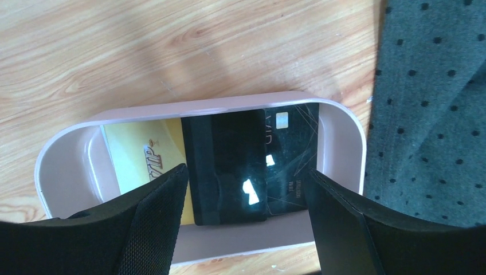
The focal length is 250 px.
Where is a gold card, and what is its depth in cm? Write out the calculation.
Position in the image: (144, 142)
Opposite edges: (112, 160), (183, 141)
Size in pixels = sqrt((183 - 112)**2 + (160 - 141)**2) = 73 px
True size ~ 4.8 cm
Distance from the camera = focal length * true size / size in pixels = 250 * 4.8 / 73 = 16.4 cm
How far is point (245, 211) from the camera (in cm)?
18.1
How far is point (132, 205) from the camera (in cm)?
8.7
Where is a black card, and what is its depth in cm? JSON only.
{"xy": [292, 120], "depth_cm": 16.8}
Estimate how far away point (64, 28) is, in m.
0.148
